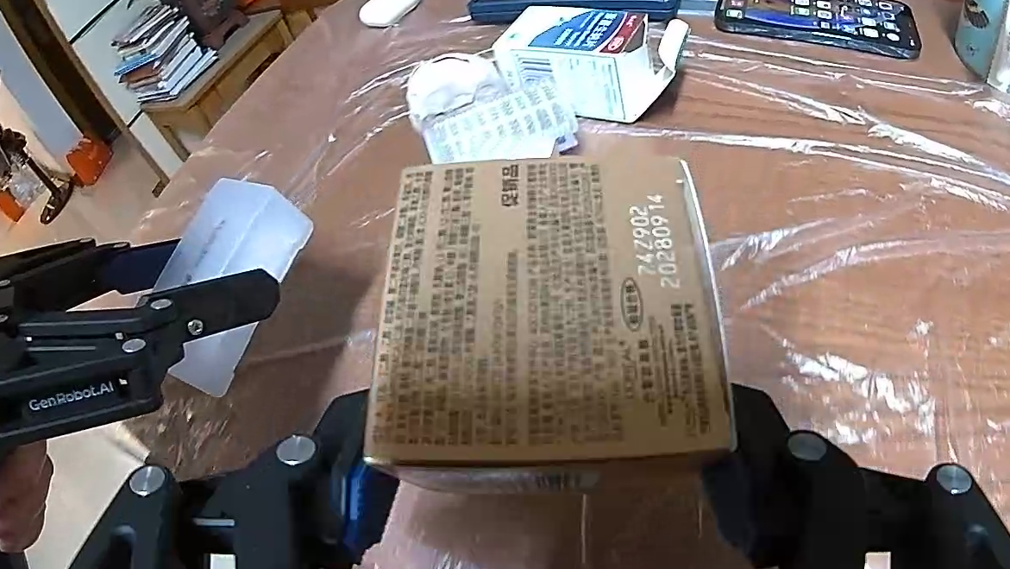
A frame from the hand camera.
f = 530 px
Operator: width check, the brown cardboard box at (544,312) vs 26 mm: is it wider
Return a boolean.
Robot: true
